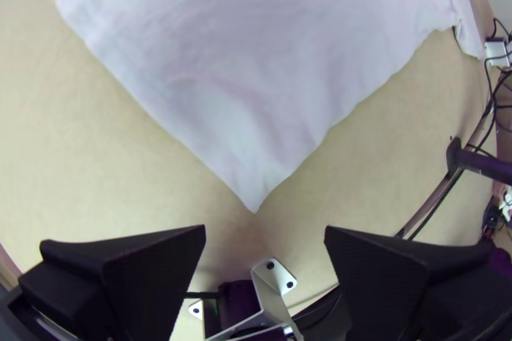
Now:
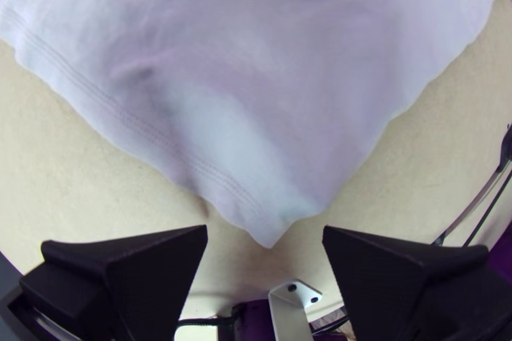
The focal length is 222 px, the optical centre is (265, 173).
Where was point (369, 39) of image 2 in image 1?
[318, 74]
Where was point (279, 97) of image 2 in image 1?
[264, 107]
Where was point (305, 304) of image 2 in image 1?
[281, 289]
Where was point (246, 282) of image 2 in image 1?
[232, 256]
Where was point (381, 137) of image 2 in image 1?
[329, 137]
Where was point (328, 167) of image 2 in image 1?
[293, 155]
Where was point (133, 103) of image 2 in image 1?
[176, 100]
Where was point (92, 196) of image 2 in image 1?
[123, 165]
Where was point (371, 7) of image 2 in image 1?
[321, 55]
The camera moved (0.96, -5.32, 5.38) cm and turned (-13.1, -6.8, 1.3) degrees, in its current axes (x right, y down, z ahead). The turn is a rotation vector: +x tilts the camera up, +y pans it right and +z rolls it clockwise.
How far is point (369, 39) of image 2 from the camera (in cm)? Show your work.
In image 1: (318, 74)
Lens distortion: too large to triangulate
Depth ≈ 8.4 cm
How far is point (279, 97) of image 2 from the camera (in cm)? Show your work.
In image 1: (264, 107)
Lens distortion: small
With the camera's turn undone = (264, 107) rotated by (13.1, 6.8, -1.3) degrees = (290, 46)
Disparity in y = 46 − 97 = -51 px
Pixels from centre = 46 − 173 = -127 px
Depth = (focal length × move down − pixels from centre × move ahead) ÷ disparity = (222 × (-5.32) − (-127) × 5.38) ÷ (-51) = (-1181.04 − (-683.26)) ÷ (-51) = -497.78 ÷ (-51) = 9.8 cm
